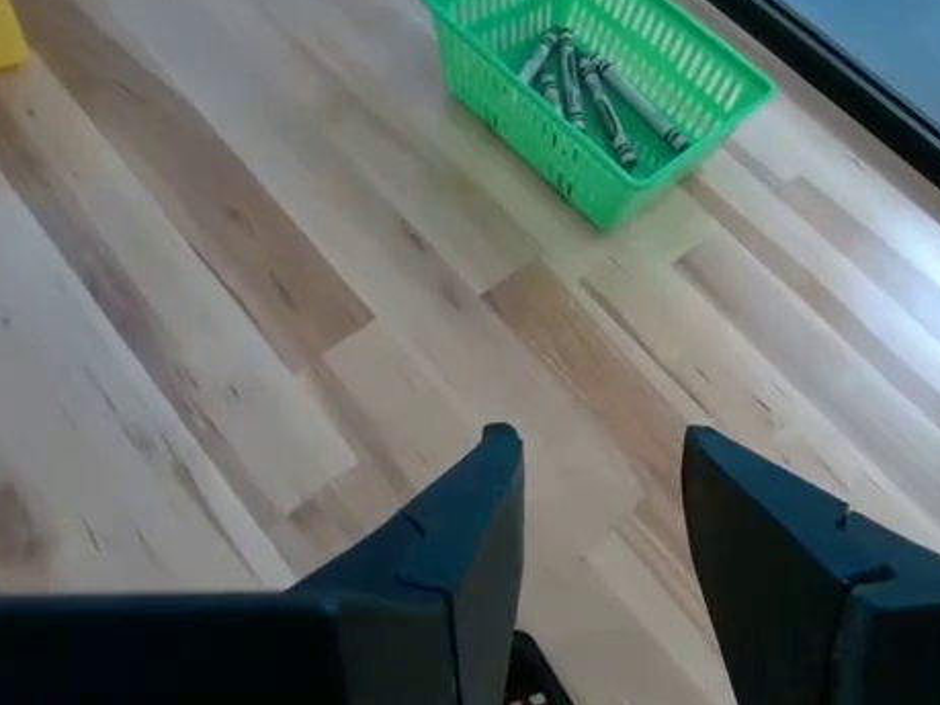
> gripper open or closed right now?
The gripper is open.
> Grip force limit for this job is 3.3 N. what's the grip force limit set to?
3.3 N
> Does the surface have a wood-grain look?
Yes, wood planks.
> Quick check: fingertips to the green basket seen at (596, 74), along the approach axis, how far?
32.0 centimeters
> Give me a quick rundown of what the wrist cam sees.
A green plastic basket holding several crayons sits on a wood-plank surface near the top of the view. Two dark gripper fingers come in from the bottom, and part of a yellow object shows at the top left corner. A dark-edged panel or frame runs across the top right.
